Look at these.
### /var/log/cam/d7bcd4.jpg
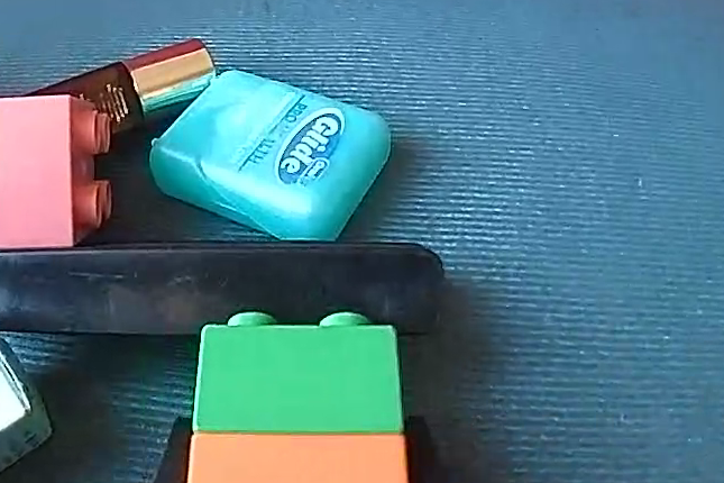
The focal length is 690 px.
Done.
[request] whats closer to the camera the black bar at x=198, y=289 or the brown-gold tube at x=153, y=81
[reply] black bar
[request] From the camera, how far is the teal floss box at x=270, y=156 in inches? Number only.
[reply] 6.0
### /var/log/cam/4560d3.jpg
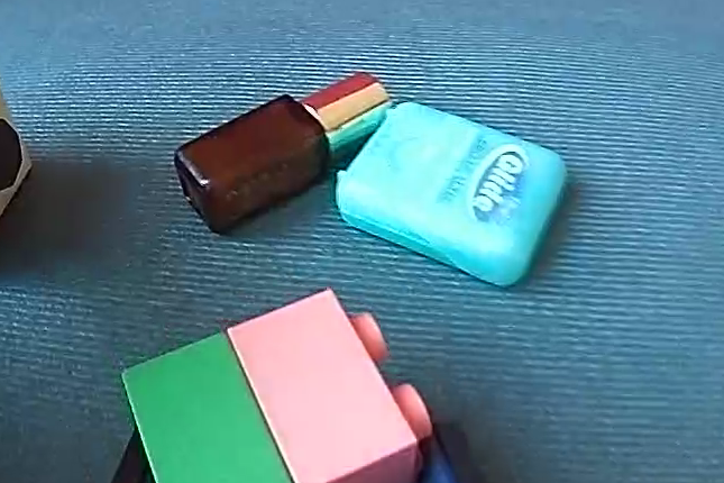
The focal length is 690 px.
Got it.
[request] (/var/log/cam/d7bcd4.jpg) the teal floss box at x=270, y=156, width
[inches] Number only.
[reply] 1.9
